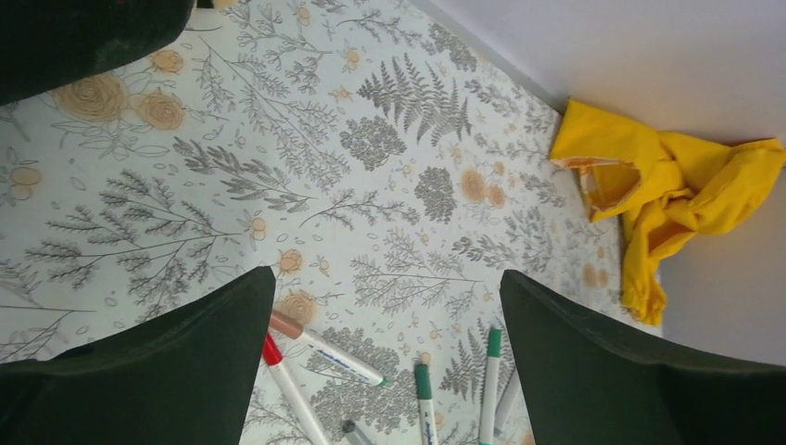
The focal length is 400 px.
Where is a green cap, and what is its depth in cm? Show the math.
Pixel: (421, 368)
Endpoints: (420, 364), (424, 398)
Size in pixels = √((424 − 420)² + (398 − 364)²) = 34 px
Real size ≈ 3.1 cm
Distance from the camera = focal length × real size ÷ size in pixels = 400 × 3.1 ÷ 34 = 36.5 cm
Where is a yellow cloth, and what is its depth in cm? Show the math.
Pixel: (683, 184)
Endpoints: (637, 318), (672, 133)
Size in pixels = √((672 − 637)² + (318 − 133)²) = 188 px
Real size ≈ 31.8 cm
Distance from the camera = focal length × real size ÷ size in pixels = 400 × 31.8 ÷ 188 = 67.7 cm
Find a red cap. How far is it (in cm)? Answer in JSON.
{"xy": [273, 359], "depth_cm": 29.3}
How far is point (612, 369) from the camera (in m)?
0.07
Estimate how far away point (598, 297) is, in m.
0.60
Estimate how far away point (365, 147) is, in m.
0.38
